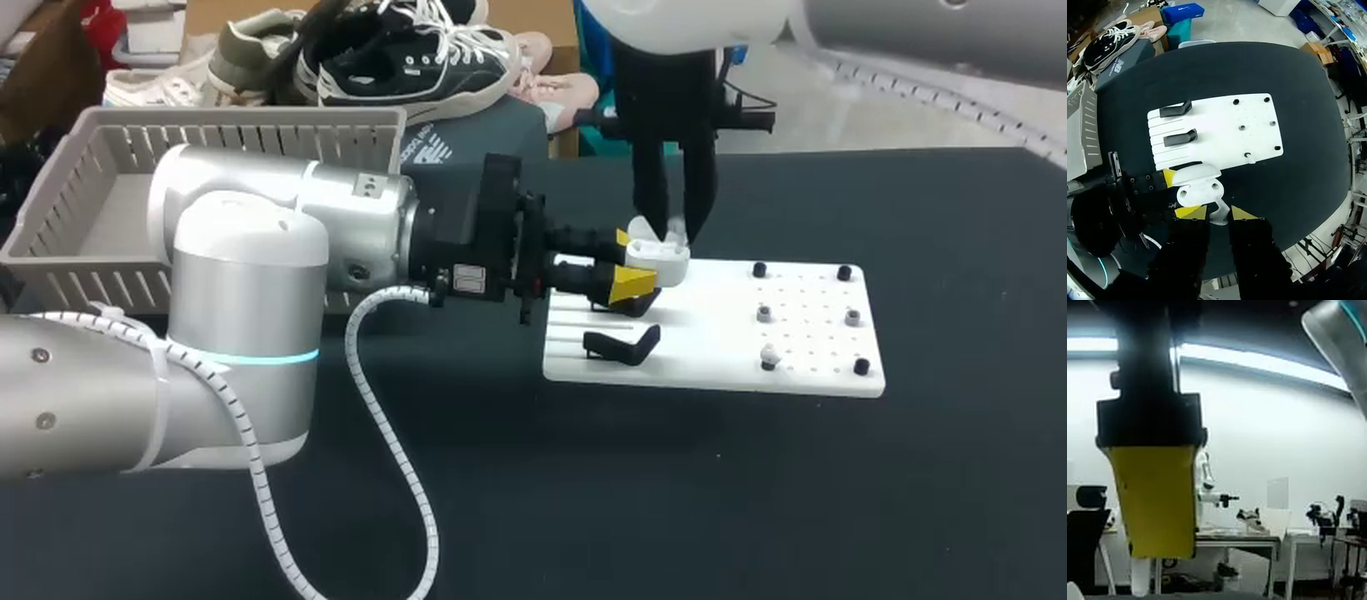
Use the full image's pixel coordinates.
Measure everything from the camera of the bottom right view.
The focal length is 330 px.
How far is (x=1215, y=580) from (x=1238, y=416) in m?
1.729

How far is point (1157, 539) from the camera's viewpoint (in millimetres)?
92

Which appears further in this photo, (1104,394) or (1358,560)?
(1104,394)

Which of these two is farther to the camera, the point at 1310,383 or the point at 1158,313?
the point at 1310,383

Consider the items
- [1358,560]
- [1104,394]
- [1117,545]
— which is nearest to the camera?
[1358,560]

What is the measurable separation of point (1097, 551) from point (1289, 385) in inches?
113.06

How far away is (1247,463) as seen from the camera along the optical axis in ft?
11.257

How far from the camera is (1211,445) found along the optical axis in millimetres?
3341

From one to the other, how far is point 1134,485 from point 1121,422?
1.8 centimetres

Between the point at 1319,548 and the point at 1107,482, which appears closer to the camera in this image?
the point at 1107,482

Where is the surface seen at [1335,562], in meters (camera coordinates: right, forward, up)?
(1.455, 3.518, -1.196)

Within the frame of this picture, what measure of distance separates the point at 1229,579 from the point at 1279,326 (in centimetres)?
280.0

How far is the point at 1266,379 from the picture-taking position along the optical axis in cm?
376.8

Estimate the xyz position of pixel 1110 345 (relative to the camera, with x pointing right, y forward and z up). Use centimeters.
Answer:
(-88.2, 275.9, 99.4)

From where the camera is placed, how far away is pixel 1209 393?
347.5cm

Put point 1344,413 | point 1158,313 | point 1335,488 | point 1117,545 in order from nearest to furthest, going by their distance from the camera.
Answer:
point 1158,313 → point 1117,545 → point 1335,488 → point 1344,413

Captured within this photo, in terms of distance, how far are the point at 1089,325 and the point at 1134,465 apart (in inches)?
128.46

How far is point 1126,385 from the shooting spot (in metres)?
0.080

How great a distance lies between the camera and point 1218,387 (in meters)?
3.531

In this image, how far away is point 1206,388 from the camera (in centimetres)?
347.7

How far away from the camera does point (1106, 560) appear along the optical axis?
2.418 meters

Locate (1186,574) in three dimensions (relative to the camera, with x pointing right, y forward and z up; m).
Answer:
(-0.284, 3.028, -1.222)

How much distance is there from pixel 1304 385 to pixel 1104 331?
2.371 m
